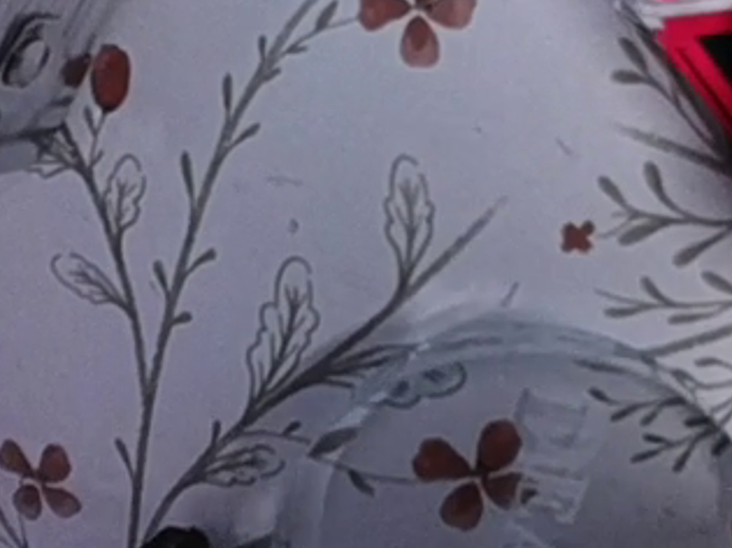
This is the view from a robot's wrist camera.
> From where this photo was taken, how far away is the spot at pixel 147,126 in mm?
93 mm
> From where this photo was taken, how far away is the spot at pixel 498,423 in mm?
93 mm
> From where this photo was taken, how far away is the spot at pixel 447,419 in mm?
94 mm
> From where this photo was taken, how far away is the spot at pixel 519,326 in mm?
91 mm
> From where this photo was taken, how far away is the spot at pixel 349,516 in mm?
100 mm
